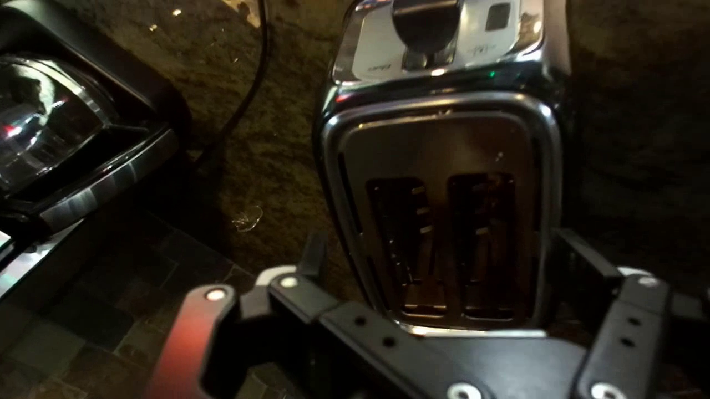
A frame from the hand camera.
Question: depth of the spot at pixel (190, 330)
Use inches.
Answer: 3.7 in

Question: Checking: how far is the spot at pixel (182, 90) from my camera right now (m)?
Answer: 0.455 m

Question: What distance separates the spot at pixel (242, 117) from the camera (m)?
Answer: 0.461 m

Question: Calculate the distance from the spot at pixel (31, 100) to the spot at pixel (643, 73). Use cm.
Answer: 54.6 cm

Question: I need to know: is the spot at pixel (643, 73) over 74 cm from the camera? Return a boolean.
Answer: false

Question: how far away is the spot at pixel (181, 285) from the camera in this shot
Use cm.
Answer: 58.9 cm

